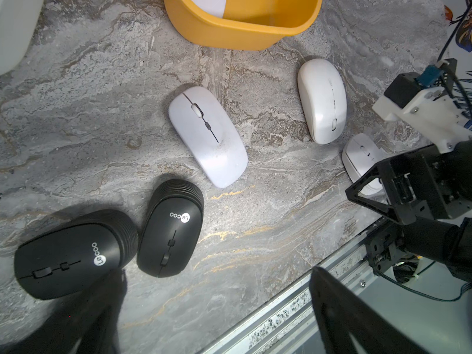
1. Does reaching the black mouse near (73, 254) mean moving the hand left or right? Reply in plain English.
Left for the black mouse near (73, 254).
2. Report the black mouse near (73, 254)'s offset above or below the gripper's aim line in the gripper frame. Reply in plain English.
Shift 4.7 cm down.
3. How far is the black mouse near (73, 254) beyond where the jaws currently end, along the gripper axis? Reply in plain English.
5.7 cm from the fingertips.
